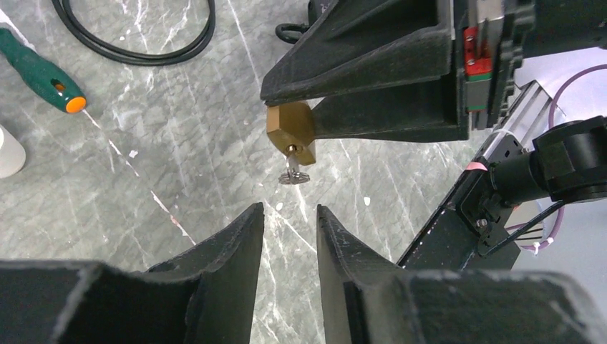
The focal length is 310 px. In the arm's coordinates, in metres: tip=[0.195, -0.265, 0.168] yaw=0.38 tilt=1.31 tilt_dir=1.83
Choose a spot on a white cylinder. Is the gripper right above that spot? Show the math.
White cylinder: at (16, 152)
Where the gripper would land: (229, 252)
Error right in the picture ≈ -0.163 m
Error up in the picture ≈ 0.055 m
Picture right, in the arm's axes = (cos(yaw), sin(yaw)) = (cos(0.38), sin(0.38)) = (0.929, 0.371)
Picture up, in the arm's axes = (-sin(yaw), cos(yaw)) = (-0.371, 0.929)
Move = error right × picture right + error up × picture up = -0.163 × (0.929, 0.371) + 0.055 × (-0.371, 0.929) = (-0.172, -0.009) m
Goal = tip + move = (0.195, -0.265) + (-0.172, -0.009) = (0.023, -0.274) m
Length of the move = √((-0.172)² + (-0.009)²) = 0.172 m
Lined up (within 0.02 m)? 0.172 ≥ 0.02, so no
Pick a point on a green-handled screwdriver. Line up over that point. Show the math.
Green-handled screwdriver: at (45, 78)
Where the gripper would land: (229, 252)
Error right in the picture ≈ -0.162 m
Error up in the picture ≈ 0.118 m
Picture right, in the arm's axes = (cos(yaw), sin(yaw)) = (cos(0.38), sin(0.38)) = (0.929, 0.371)
Picture up, in the arm's axes = (-sin(yaw), cos(yaw)) = (-0.371, 0.929)
Move = error right × picture right + error up × picture up = -0.162 × (0.929, 0.371) + 0.118 × (-0.371, 0.929) = (-0.194, 0.050) m
Goal = tip + move = (0.195, -0.265) + (-0.194, 0.050) = (0.001, -0.215) m
Length of the move = √((-0.194)² + 0.050²) = 0.200 m
Lined up before the move (within 0.02 m)? 0.200 ≥ 0.02, so no
